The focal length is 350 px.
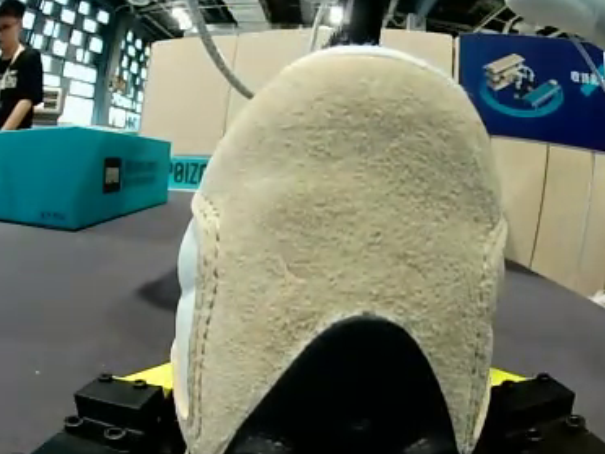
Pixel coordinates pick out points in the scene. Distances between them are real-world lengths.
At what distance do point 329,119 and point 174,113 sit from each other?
2.783 meters

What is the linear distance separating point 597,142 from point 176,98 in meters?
2.882

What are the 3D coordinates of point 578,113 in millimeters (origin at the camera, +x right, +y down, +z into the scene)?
(1478, -629, 1344)

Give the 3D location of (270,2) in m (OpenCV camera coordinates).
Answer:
(-0.772, -4.868, 6.319)

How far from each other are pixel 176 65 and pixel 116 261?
2627 mm

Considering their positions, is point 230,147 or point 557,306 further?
point 557,306

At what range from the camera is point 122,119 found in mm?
6512

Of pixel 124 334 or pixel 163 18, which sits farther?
pixel 163 18

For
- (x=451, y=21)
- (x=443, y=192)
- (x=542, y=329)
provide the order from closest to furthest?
(x=443, y=192), (x=542, y=329), (x=451, y=21)

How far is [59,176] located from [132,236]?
14.1 cm

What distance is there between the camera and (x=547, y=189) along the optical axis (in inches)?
78.36

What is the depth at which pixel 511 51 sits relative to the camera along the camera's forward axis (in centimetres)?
152.1

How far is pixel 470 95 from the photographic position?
1718mm

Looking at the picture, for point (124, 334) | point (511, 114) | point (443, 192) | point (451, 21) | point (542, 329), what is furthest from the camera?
point (451, 21)

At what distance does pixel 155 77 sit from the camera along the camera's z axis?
8.052 ft

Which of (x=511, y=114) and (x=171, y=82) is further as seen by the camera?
(x=171, y=82)

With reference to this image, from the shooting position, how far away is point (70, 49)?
5.030m

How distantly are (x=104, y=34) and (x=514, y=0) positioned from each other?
8.064 metres

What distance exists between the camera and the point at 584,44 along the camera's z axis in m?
1.237

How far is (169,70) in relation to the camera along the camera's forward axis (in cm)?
243.2

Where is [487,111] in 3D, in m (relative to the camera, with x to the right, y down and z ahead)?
(1.034, -0.661, 1.669)

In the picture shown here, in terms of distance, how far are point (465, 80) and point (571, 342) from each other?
194.6cm

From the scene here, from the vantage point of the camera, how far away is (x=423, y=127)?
52 mm
